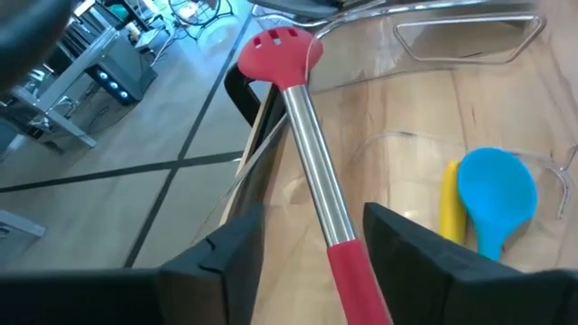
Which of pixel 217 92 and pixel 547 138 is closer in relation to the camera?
pixel 547 138

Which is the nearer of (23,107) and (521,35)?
(521,35)

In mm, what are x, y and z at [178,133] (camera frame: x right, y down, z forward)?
(-854, -247, 2215)

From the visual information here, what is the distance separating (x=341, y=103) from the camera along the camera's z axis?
1.023ft

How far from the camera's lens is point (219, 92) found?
2.297 meters

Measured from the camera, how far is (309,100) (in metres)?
0.194

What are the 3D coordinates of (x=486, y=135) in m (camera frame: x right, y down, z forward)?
(0.147, -0.022, 0.218)

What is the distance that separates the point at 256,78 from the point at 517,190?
0.187 m

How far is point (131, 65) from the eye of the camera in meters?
2.912

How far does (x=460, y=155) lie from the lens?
0.218 meters

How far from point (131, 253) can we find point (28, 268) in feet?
3.374

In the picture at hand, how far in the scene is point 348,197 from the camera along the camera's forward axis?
0.240 meters

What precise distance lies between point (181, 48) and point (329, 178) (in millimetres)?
3701

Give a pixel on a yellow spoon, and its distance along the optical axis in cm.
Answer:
(449,200), 18.2 cm

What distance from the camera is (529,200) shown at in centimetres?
16.6

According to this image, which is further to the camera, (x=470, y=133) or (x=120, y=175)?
(x=120, y=175)

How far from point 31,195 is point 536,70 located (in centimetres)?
370.6

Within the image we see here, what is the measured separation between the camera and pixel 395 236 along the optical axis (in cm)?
8.1

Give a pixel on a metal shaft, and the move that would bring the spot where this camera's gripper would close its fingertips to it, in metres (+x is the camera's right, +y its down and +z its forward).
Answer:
(307, 154), offset (0.000, -0.026, 0.071)
